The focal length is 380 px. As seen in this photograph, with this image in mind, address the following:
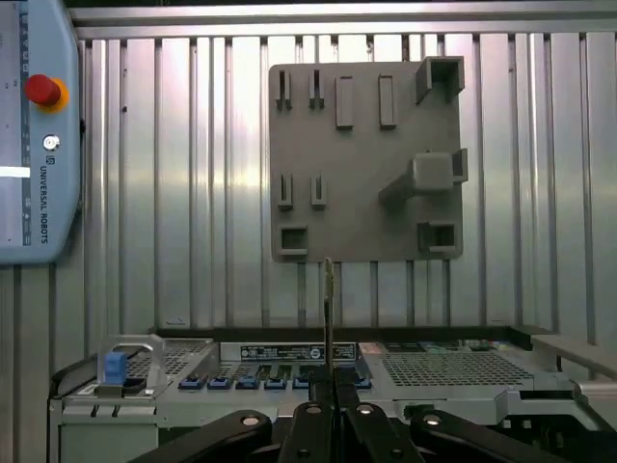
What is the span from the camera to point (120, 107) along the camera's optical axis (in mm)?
432

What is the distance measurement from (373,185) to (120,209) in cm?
28.3

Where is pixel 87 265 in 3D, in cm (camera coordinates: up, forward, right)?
(-3.2, 42.3, -24.5)

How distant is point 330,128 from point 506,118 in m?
0.198

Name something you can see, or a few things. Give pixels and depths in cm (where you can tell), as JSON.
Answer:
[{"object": "ram", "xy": [329, 310]}, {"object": "fixture plate", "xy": [365, 155], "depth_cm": 41.5}]

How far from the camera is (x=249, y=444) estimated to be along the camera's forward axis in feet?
0.335

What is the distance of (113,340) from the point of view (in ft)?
0.919

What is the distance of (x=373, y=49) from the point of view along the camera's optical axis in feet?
1.410

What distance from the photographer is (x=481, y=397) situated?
0.819ft

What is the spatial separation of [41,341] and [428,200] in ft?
1.484

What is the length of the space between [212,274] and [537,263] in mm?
358

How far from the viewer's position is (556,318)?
0.414 m

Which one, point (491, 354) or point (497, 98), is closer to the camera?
point (491, 354)

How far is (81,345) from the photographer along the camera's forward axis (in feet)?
1.372

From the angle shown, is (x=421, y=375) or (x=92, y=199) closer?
(x=421, y=375)

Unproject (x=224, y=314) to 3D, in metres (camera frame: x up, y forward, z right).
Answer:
(-0.085, 0.420, -0.091)

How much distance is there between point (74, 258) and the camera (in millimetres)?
423
